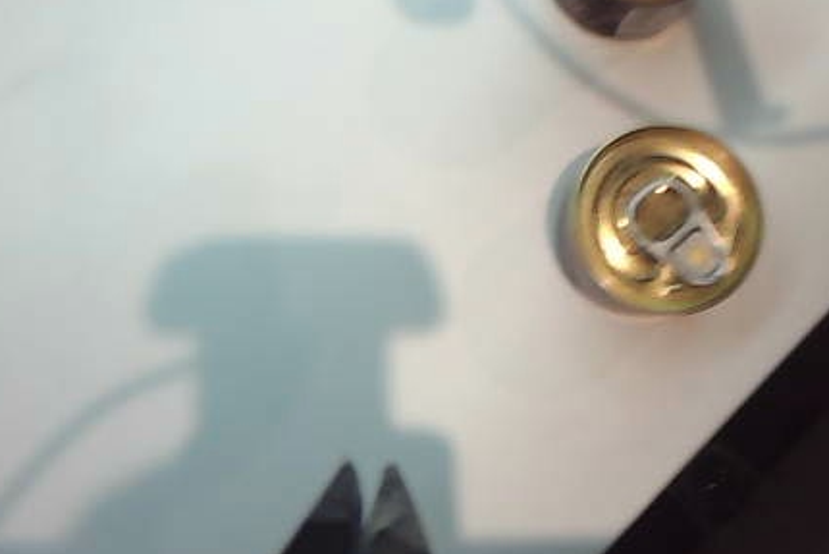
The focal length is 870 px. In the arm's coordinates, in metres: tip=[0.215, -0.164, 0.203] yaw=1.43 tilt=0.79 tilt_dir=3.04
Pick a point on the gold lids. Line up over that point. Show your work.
Gold lids: pixel (668, 219)
Where the gripper would land: (437, 438)
Error right in the picture ≈ 0.066 m
Error up in the picture ≈ 0.063 m
Picture right, in the arm's axes = (cos(yaw), sin(yaw)) = (cos(1.43), sin(1.43)) = (0.140, 0.990)
Picture up, in the arm's axes = (-sin(yaw), cos(yaw)) = (-0.990, 0.140)
Move = error right · picture right + error up · picture up = 0.066 · (0.140, 0.990) + 0.063 · (-0.990, 0.140) = (-0.053, 0.074) m
New position = tip + move = (0.215, -0.164) + (-0.053, 0.074) = (0.162, -0.090) m
Distance to move = √((-0.053)² + 0.074²) = 0.091 m
Lined up already (within 0.02 m)? 0.091 ≥ 0.02, so no
